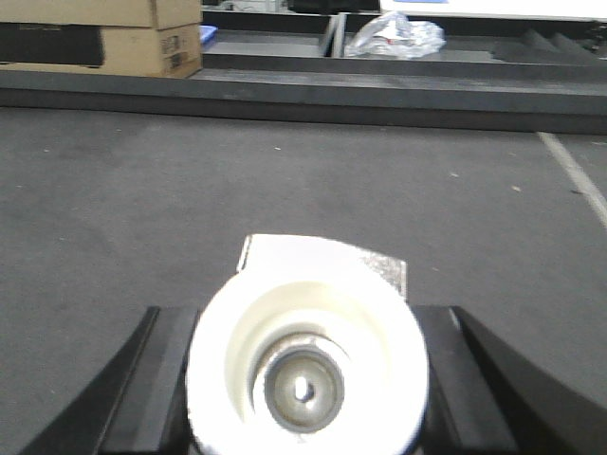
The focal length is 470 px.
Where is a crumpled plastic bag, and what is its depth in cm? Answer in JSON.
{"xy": [394, 36], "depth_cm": 160.1}
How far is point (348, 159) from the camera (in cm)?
85.1
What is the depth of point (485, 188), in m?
0.773
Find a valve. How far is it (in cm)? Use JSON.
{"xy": [305, 364], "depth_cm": 10.3}
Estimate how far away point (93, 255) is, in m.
0.634
